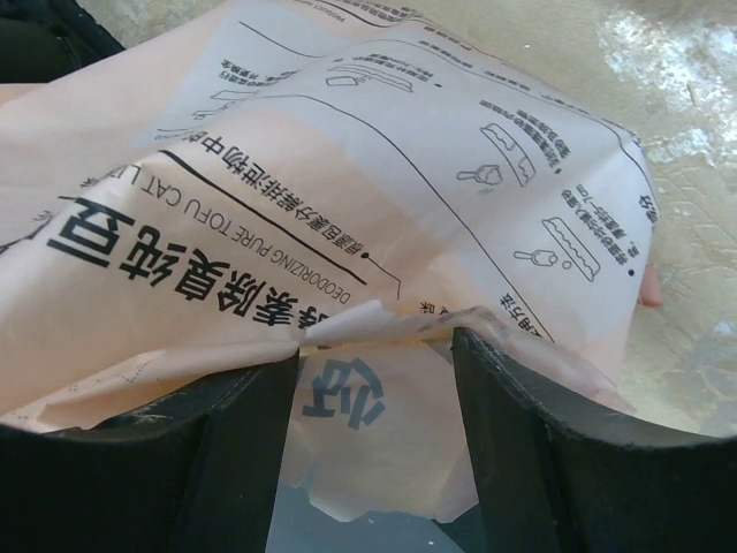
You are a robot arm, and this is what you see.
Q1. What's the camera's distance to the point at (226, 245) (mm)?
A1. 106 mm.

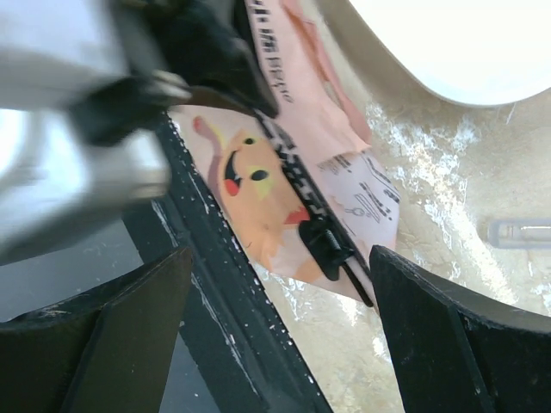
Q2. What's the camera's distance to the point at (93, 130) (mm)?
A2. 57 mm.

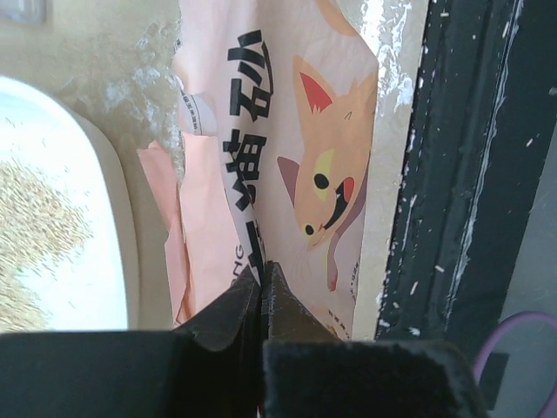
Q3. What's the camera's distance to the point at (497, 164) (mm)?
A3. 273 mm.

